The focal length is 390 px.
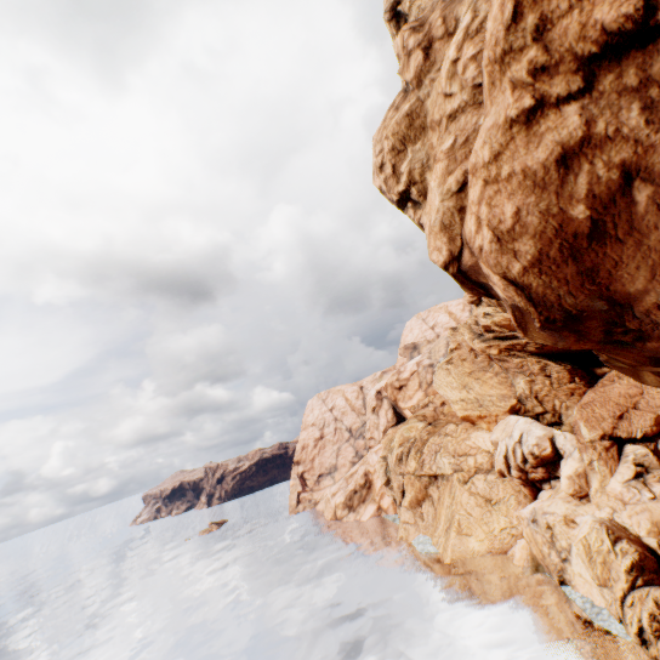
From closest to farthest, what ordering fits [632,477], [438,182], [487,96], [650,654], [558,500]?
[487,96], [438,182], [650,654], [632,477], [558,500]

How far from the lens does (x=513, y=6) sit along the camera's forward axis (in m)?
5.92

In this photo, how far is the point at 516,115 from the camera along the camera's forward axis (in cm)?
624

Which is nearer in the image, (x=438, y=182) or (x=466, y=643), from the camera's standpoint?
(x=438, y=182)

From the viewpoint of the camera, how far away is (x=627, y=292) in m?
6.11

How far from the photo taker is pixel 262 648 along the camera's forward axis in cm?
4431

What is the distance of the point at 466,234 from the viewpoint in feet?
26.0

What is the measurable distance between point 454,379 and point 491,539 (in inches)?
916

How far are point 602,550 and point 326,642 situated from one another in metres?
28.8

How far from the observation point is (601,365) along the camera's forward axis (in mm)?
45076

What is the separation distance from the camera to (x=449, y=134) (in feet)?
28.7

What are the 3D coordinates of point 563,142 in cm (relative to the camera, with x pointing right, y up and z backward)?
(353, 286, -590)

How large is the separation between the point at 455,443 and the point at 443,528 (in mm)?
12691

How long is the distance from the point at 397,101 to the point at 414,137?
2.76 meters

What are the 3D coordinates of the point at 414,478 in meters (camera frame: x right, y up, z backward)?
(13.38, -23.61, -63.33)

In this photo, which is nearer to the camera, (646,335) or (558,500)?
(646,335)

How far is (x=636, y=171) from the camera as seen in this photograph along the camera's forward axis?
5.40m

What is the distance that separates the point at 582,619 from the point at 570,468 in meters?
12.0

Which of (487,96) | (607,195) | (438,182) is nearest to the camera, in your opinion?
(607,195)

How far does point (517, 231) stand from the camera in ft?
21.9

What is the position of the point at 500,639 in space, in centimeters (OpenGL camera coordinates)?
(1428, -2599, -3390)

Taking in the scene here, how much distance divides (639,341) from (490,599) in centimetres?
4362
